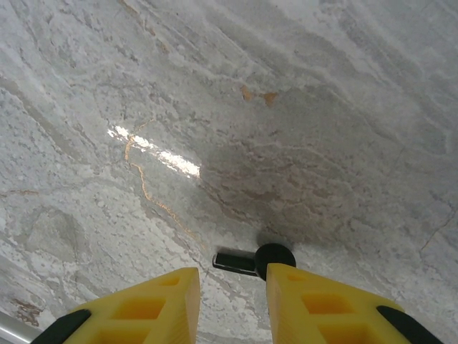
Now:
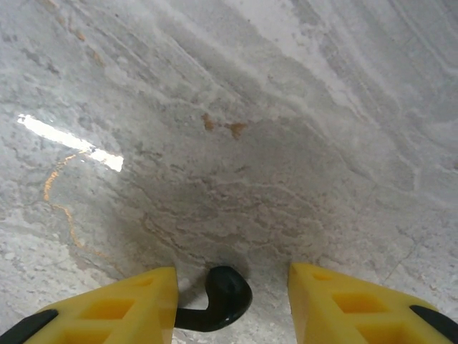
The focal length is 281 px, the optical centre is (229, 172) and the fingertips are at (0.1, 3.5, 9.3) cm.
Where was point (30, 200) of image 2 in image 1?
[115, 159]
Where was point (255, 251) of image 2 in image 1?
[289, 210]
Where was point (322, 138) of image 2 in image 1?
[346, 103]
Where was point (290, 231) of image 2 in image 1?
[320, 191]
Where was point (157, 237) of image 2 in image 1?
[206, 193]
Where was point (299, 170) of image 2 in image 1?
[326, 134]
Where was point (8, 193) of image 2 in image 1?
[102, 154]
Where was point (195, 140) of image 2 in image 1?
[236, 108]
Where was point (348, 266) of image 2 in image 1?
[381, 230]
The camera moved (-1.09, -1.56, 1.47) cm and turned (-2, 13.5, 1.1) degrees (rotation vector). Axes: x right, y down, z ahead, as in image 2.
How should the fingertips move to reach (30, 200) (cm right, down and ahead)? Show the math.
In image 1: (115, 159)
Lens distortion: small
Corrected for the turn = (115, 159) rotated by (2, -13.5, -1.1) degrees = (27, 150)
Disparity in y = 150 - 200 = -50 px
Pixels from centre = 150 - 172 = -22 px
Depth = (focal length * move down - pixels from centre * move ahead) / disparity = (281 * (-1.56) - (-22) * 1.47) / (-50) = (-438.36 - (-32.34)) / (-50) = -406.02 / (-50) = 8.1 cm
Right of the camera = (x - centre x) * depth / focal length = (30 - 229) * 8.1 / 281 = -5.7 cm
Down from the camera = (y - centre y) * depth / focal length = (200 - 172) * 8.1 / 281 = 0.8 cm
From the fingertips = (right, down, depth) - fingertips = (-5.7, 0.8, 8.1) - (0.1, 3.5, 9.3) = (-5.8, -2.7, -1.2) cm
Is that point where the fingertips would close? no
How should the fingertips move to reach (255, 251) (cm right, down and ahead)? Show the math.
In image 1: (289, 210)
Lens distortion: small
Corrected for the turn = (289, 210) rotated by (2, -13.5, -1.1) degrees = (222, 199)
Disparity in y = 199 - 251 = -52 px
Pixels from centre = 199 - 172 = 27 px
Depth = (focal length * move down - pixels from centre * move ahead) / disparity = (281 * (-1.56) - 27 * 1.47) / (-52) = (-438.36 - 39.69) / (-52) = -478.05 / (-52) = 9.2 cm
Right of the camera = (x - centre x) * depth / focal length = (255 - 229) * 9.2 / 281 = 0.9 cm
Down from the camera = (y - centre y) * depth / focal length = (251 - 172) * 9.2 / 281 = 2.6 cm
From the fingertips = (right, down, depth) - fingertips = (0.9, 2.6, 9.2) - (0.1, 3.5, 9.3) = (0.8, -0.9, -0.1) cm
Is that point where the fingertips would close? yes
